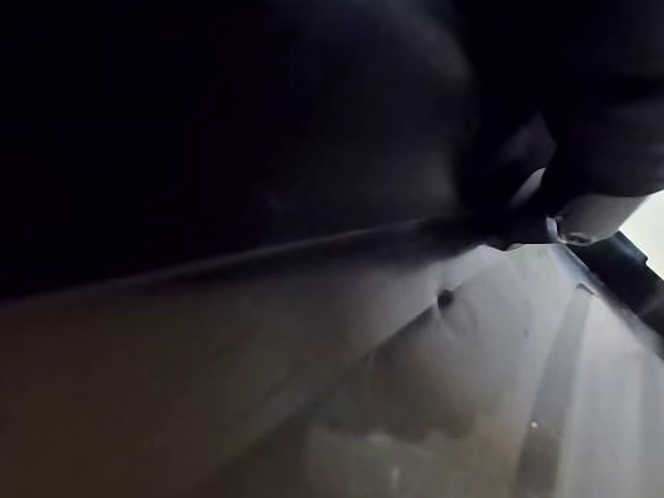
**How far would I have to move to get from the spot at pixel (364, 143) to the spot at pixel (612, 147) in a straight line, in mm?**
Approx. 51 millimeters

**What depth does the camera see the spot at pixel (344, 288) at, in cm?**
Approx. 8.4 centimeters

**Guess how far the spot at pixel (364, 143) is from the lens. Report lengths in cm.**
Approx. 8.0 centimeters

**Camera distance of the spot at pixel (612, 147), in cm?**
Approx. 8.0 centimeters

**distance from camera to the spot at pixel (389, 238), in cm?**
Approx. 9.7 centimeters

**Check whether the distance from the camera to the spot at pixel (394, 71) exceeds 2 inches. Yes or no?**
Yes

